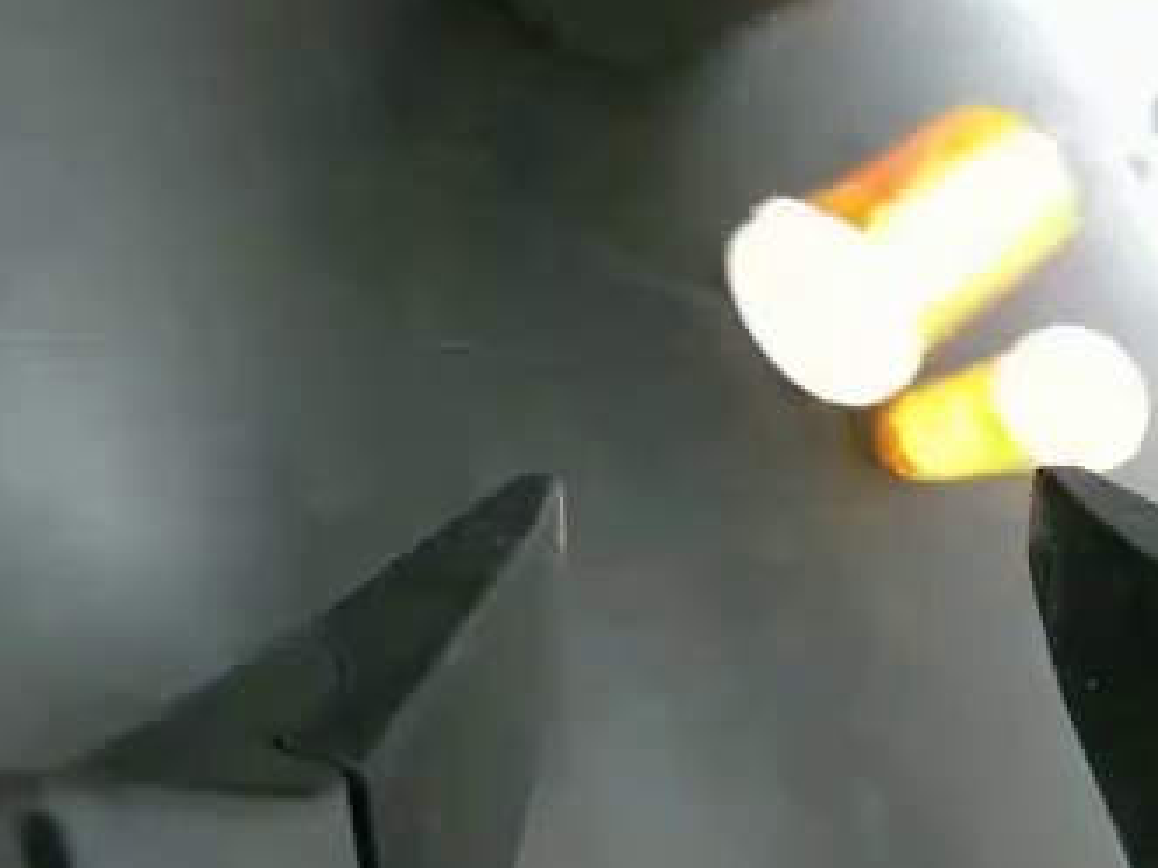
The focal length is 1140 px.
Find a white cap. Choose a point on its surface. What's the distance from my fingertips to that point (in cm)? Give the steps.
Where the fingertips would meet: pixel (819, 537), depth ≈ 10.9 cm
White cap: pixel (816, 288), depth ≈ 26.1 cm
Forward = object depth − fingertip depth = 26.1 − 10.9 = 15.2 cm
Right of the fingertips ≈ 1.4 cm
Down from the fingertips ≈ -3.1 cm
Straight-line distance = √(forward² + right² + down²) = √(15.2² + 1.4² + (-3.1)²) = 15.6 cm
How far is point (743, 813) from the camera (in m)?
0.227
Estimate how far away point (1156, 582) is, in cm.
8.1
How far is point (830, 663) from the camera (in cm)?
24.2
